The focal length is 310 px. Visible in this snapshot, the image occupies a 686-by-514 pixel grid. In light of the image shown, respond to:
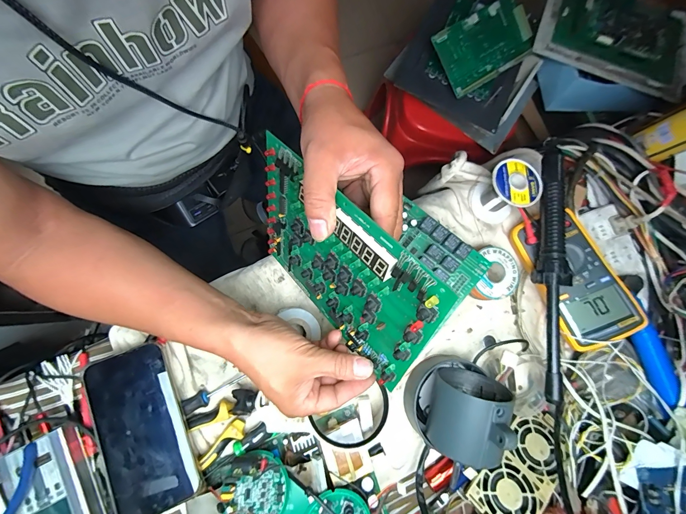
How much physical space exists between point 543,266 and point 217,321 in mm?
372

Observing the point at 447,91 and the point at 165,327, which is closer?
the point at 165,327

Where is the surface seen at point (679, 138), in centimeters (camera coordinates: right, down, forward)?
(48.8, -17.2, 45.1)

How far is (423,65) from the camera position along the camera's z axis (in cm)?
62.3

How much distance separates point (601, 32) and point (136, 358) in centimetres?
94.3

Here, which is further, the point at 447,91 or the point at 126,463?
the point at 447,91

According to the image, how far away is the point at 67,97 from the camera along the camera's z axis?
233mm

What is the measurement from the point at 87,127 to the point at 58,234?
0.101 meters

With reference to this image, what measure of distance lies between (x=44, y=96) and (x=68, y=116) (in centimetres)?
2.3

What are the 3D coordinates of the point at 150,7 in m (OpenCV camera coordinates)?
(-0.135, -0.175, 0.219)

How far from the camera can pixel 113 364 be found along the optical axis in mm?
325

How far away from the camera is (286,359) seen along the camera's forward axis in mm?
278

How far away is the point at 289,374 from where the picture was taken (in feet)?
0.918

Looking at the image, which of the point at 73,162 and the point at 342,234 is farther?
the point at 73,162

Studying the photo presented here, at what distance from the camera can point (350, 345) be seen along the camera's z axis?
318 mm

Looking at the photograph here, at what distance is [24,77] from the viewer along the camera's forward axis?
0.676ft

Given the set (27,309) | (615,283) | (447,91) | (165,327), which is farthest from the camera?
(27,309)

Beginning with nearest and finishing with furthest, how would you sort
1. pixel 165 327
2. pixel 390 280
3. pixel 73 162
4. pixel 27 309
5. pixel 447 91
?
1. pixel 390 280
2. pixel 165 327
3. pixel 73 162
4. pixel 447 91
5. pixel 27 309

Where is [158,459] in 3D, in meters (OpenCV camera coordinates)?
(-0.188, 0.207, 0.317)

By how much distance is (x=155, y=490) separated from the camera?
1.013 ft

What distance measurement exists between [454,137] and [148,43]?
0.634m

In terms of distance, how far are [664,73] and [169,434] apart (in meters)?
1.006

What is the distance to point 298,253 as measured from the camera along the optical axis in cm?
33.0
